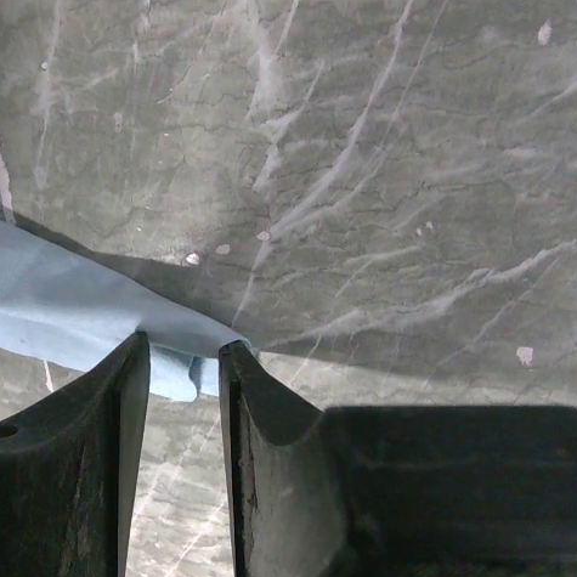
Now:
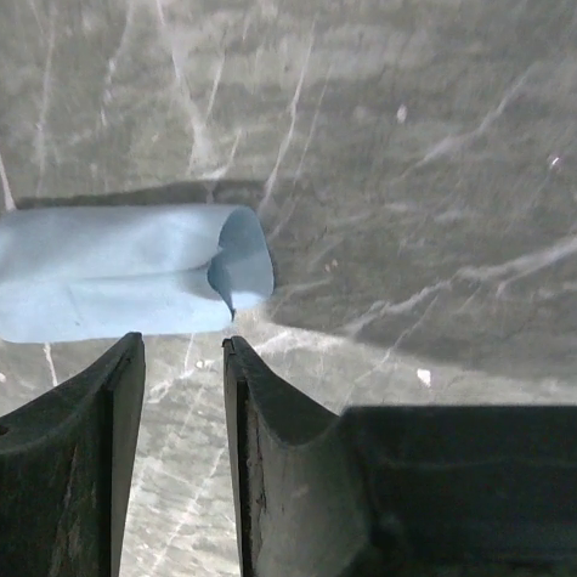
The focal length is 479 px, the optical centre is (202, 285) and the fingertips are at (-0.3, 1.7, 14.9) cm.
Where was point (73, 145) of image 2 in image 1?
[91, 89]
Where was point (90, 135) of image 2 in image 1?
[116, 75]
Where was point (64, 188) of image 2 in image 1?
[76, 145]
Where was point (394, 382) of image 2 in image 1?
[485, 363]
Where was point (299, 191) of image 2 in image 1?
[394, 137]
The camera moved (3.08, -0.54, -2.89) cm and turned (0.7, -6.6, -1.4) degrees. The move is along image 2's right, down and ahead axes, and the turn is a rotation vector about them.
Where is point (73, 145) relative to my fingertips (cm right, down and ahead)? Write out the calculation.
In image 1: (91, 89)
Lens distortion: small
Corrected for the turn = (91, 89) rotated by (-0.7, 6.6, 1.4) degrees = (153, 98)
Disparity in x = 153 - 73 = 80 px
Pixels from centre = 153 - 202 = -49 px
Depth = (focal length × move right - pixels from centre × move ahead) / disparity = (479 × 3.08 - (-49) × (-2.89)) / 80 = (1475.32 - 141.61) / 80 = 1333.71 / 80 = 16.7 cm
Right of the camera = (x - centre x) × depth / focal length = (73 - 202) × 16.7 / 479 = -4.5 cm
Down from the camera = (y - centre y) × depth / focal length = (145 - 285) × 16.7 / 479 = -4.9 cm
From the fingertips = (right, down, depth) - fingertips = (-4.5, -4.9, 16.7) - (-0.3, 1.7, 14.9) = (-4.2, -6.6, 1.8) cm
Between the fingers? no
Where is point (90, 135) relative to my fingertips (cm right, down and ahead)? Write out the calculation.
In image 1: (116, 75)
Lens distortion: small
Corrected for the turn = (116, 75) rotated by (-0.7, 6.6, 1.4) degrees = (177, 83)
Disparity in x = 177 - 90 = 87 px
Pixels from centre = 177 - 202 = -25 px
Depth = (focal length × move right - pixels from centre × move ahead) / disparity = (479 × 3.08 - (-25) × (-2.89)) / 87 = (1475.32 - 72.25) / 87 = 1403.07 / 87 = 16.1 cm
Right of the camera = (x - centre x) × depth / focal length = (90 - 202) × 16.1 / 479 = -3.8 cm
Down from the camera = (y - centre y) × depth / focal length = (135 - 285) × 16.1 / 479 = -5.0 cm
From the fingertips = (right, down, depth) - fingertips = (-3.8, -5.0, 16.1) - (-0.3, 1.7, 14.9) = (-3.5, -6.7, 1.2) cm
Between the fingers? no
